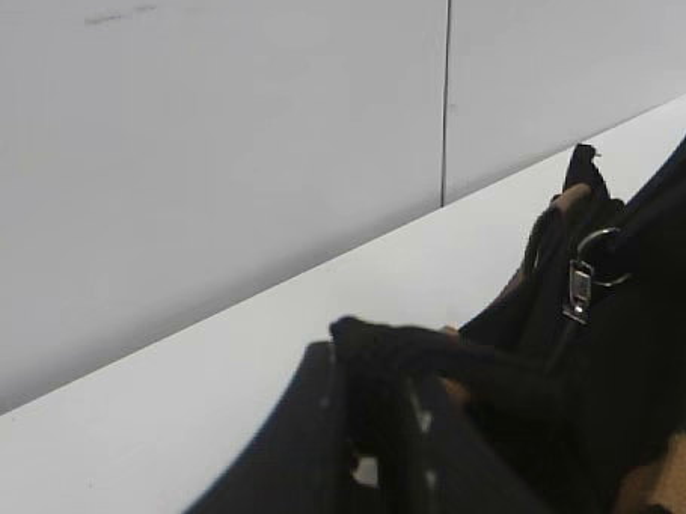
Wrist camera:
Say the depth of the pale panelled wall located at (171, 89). About 0.414 metres
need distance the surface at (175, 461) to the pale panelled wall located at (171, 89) About 0.201 metres
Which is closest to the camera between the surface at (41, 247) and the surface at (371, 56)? The surface at (41, 247)
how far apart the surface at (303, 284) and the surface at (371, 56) About 0.162 metres
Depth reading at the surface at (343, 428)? About 0.095 metres
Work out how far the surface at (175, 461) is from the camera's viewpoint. About 0.396 metres
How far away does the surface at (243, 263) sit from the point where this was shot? About 0.510 metres
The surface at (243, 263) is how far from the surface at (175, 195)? About 0.080 metres
